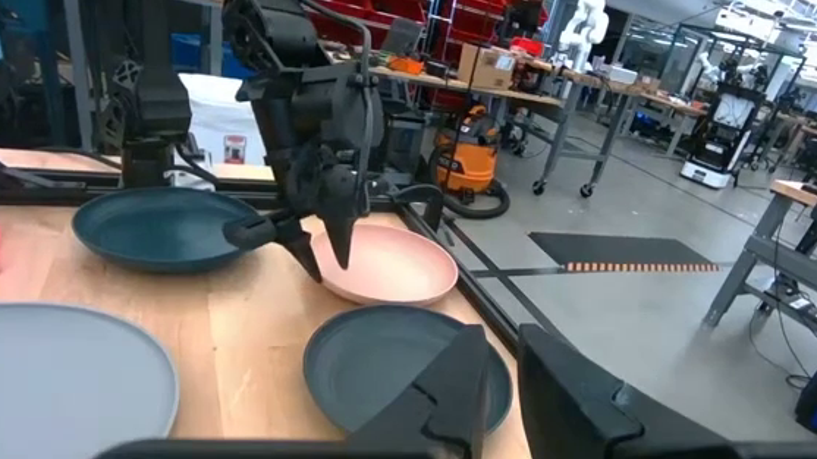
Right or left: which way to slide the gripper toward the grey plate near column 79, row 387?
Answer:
left
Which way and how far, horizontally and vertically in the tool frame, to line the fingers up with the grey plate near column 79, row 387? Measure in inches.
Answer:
left 11.4 and down 6.2
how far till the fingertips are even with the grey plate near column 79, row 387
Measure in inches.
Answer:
7.8
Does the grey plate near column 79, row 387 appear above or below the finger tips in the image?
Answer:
below
